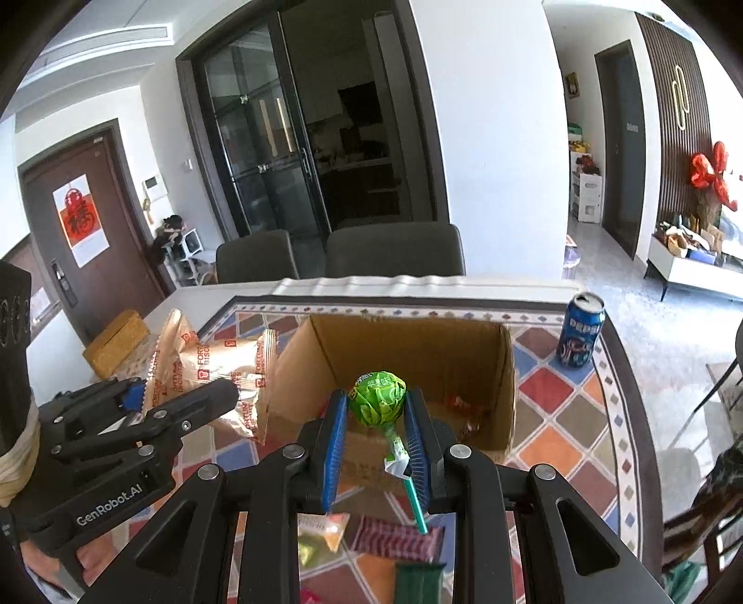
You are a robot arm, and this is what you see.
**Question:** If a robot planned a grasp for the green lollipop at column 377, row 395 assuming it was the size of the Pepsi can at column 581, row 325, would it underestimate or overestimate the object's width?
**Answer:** Overestimate.

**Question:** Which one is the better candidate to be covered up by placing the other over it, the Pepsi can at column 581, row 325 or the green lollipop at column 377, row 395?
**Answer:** The green lollipop.

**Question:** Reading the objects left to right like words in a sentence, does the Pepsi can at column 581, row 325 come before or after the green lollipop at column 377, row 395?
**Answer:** After.

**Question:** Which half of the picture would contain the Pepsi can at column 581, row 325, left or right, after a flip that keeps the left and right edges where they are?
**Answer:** Right.

